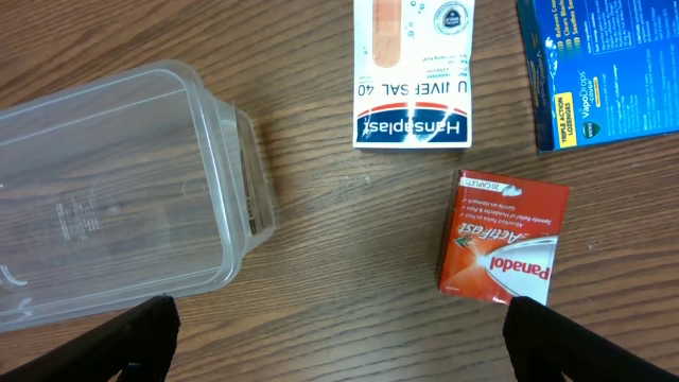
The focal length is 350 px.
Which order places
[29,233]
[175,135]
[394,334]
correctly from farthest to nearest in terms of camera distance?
[29,233] > [175,135] > [394,334]

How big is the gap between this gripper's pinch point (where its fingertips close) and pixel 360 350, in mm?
214

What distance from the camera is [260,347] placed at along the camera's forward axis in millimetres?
299

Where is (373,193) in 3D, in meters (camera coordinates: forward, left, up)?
(0.275, -0.030, -0.003)

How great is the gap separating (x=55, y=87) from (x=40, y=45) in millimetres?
43

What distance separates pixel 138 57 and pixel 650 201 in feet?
1.391

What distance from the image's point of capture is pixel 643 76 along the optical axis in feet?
0.693

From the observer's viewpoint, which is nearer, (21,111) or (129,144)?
(21,111)

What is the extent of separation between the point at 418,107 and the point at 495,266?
11.9 cm

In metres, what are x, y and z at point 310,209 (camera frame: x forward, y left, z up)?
(0.285, 0.021, -0.017)

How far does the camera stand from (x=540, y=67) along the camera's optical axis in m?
0.229

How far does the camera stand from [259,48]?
285 mm

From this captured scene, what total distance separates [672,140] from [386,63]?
0.676 feet

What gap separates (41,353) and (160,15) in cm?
34.7

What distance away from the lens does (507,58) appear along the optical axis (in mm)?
253

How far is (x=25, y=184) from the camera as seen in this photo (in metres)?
0.332

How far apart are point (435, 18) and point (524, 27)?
70 millimetres

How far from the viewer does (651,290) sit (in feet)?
0.801

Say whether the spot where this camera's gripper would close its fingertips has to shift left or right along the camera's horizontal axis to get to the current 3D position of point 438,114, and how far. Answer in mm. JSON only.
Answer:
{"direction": "right", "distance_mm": 68}

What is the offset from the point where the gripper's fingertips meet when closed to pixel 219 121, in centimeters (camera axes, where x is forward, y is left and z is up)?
(10.8, 6.9, 7.5)

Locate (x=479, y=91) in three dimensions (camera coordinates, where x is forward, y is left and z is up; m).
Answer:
(0.257, -0.107, 0.073)

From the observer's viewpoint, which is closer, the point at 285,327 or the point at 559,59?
the point at 559,59

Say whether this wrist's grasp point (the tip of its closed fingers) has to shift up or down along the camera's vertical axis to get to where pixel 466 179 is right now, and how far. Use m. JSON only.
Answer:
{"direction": "up", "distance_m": 0.041}

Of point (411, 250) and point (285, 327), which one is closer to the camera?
point (411, 250)

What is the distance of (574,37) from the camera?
21.7 cm

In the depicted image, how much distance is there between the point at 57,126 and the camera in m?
0.246

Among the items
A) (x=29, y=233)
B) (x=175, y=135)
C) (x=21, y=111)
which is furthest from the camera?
(x=29, y=233)
